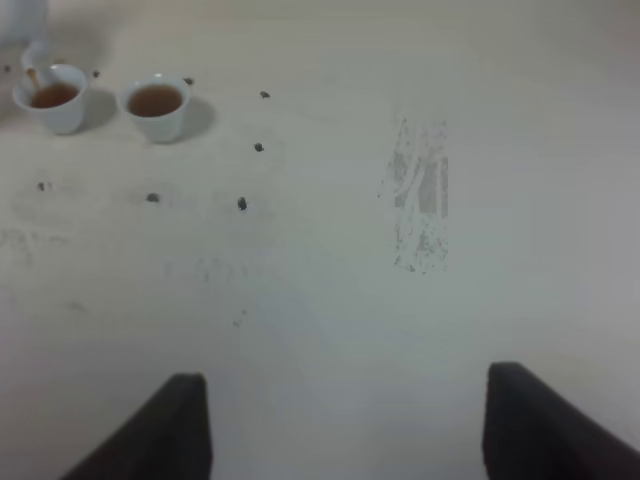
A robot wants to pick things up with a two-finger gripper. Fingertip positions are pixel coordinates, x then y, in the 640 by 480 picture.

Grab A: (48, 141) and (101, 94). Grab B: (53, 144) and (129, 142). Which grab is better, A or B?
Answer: A

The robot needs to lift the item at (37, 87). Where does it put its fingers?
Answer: [[17, 127], [105, 99]]

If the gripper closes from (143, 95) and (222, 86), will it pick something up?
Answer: No

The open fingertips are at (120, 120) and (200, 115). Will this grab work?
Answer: Yes

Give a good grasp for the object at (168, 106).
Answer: [[116, 129], [204, 110]]

